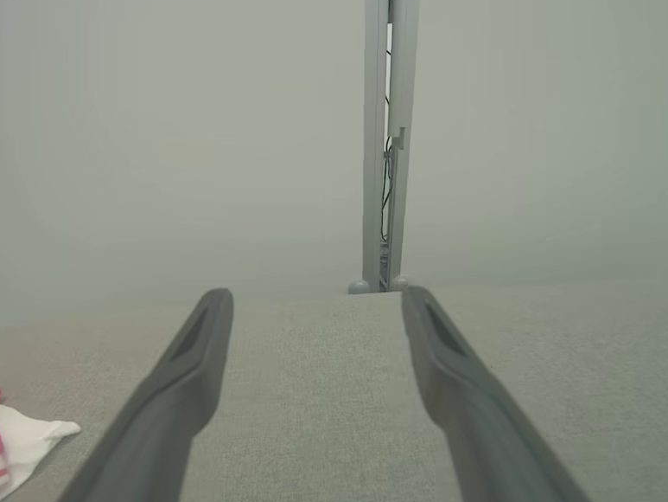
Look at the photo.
Need to know the nearer one: point (595, 119) or point (436, 374). That's point (436, 374).
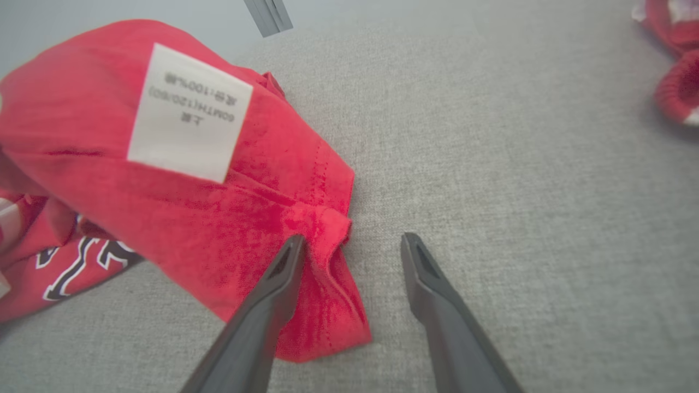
Need to know the nearer one: point (365, 295) or point (541, 17). That's point (365, 295).
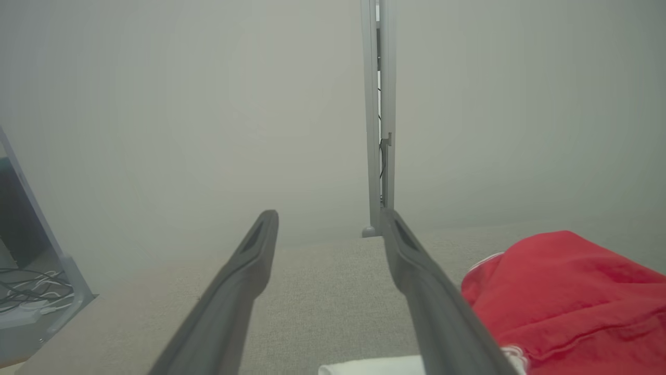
Need to know the nearer one: point (547, 83) or point (334, 316). That's point (334, 316).
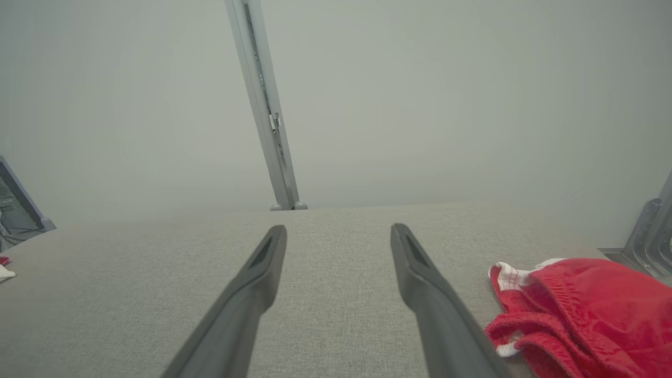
Need to know the nearer one: point (210, 349) or point (338, 186). That's point (210, 349).
